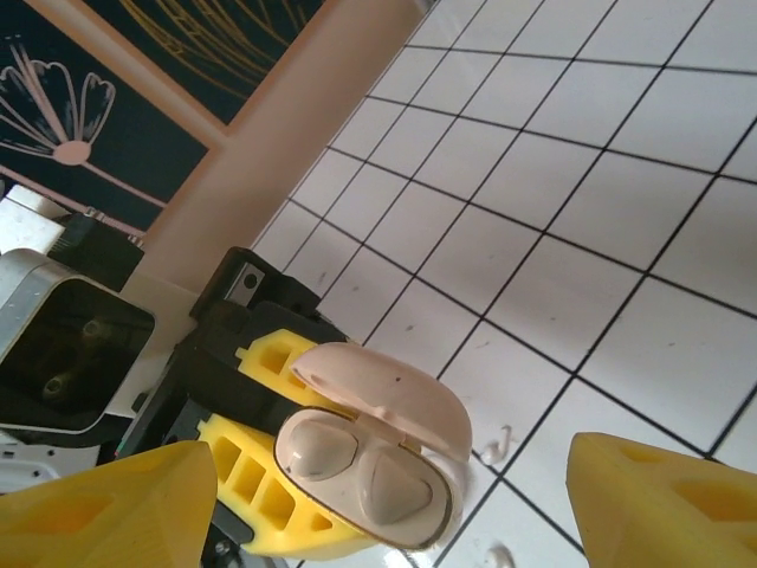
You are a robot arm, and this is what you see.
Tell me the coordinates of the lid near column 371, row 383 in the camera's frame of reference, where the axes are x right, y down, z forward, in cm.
(-0.1, 2.3, 11.3)
